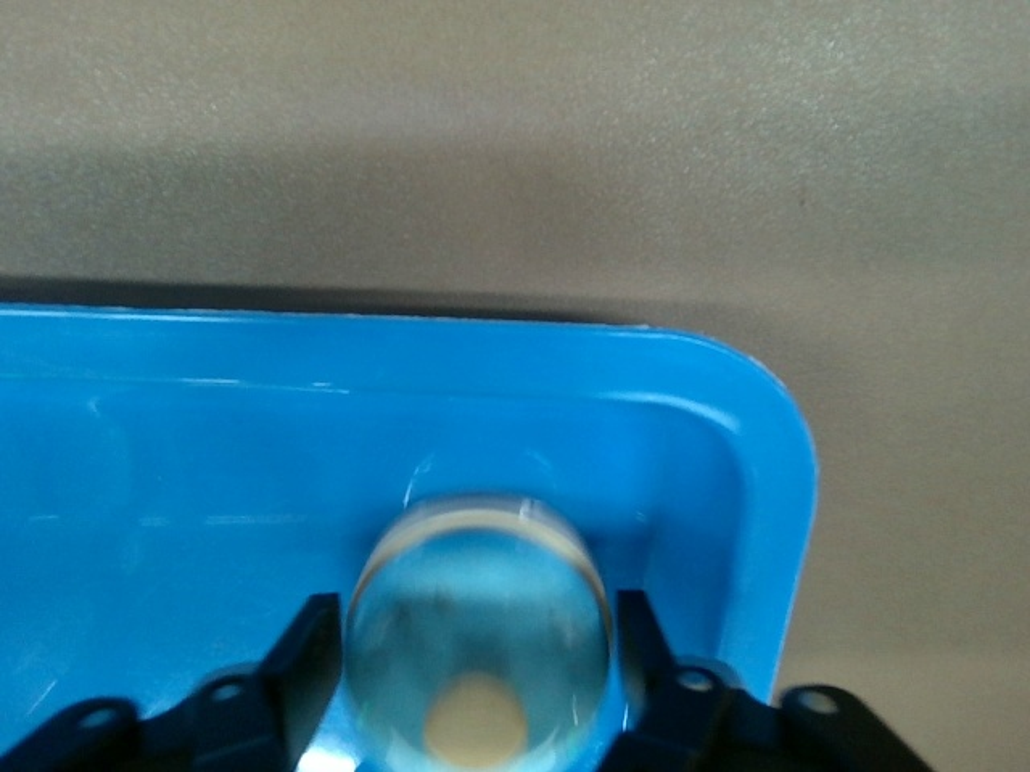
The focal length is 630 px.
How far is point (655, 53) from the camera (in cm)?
12.3
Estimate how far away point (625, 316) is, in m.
0.141
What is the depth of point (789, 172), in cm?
13.1
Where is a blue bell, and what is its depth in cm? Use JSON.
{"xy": [480, 636], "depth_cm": 12.1}
